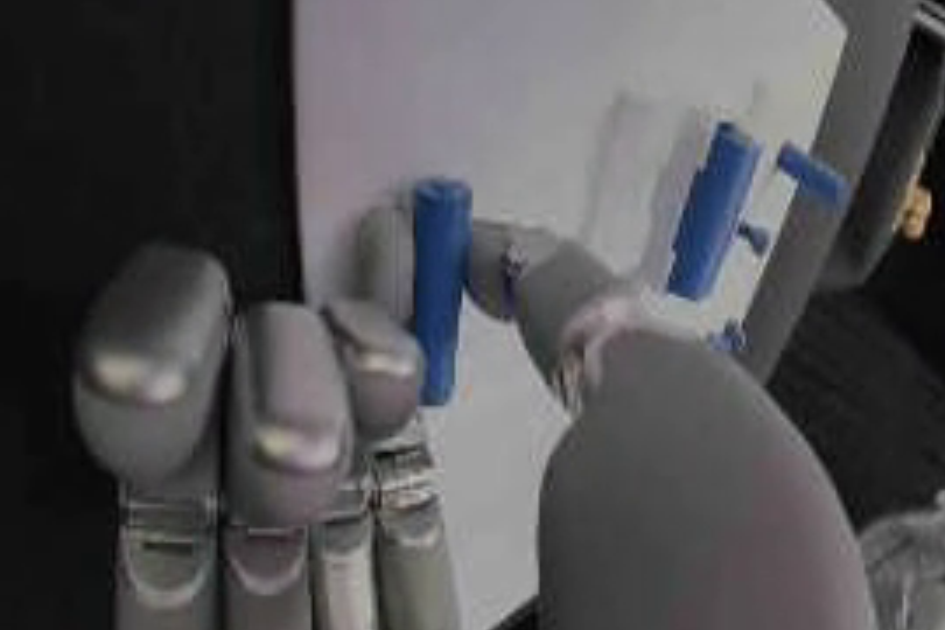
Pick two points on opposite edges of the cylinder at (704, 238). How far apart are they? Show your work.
Actual size: about 6.2 cm
Opposite edges: (684, 299), (741, 126)
Size in the image = sqrt((741 - 684)^2 + (299 - 126)^2) = 182 px
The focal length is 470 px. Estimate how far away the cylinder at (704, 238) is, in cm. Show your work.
Depth = focal length * actual size / size in the image = 470 * 6.2 / 182 = 16.0 cm
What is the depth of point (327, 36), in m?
0.085
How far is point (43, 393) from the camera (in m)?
0.084
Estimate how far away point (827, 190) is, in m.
0.213
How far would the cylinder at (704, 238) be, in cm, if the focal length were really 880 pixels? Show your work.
Depth = focal length * actual size / size in the image = 880 * 6.2 / 182 = 30.0 cm
